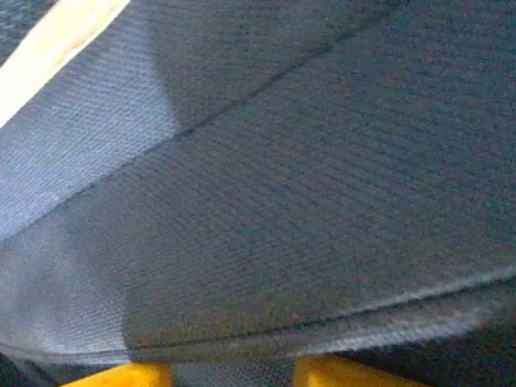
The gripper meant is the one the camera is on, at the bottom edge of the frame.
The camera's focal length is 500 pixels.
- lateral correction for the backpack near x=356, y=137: right
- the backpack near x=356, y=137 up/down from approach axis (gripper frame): up 0.052 m
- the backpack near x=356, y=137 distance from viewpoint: 0.061 m
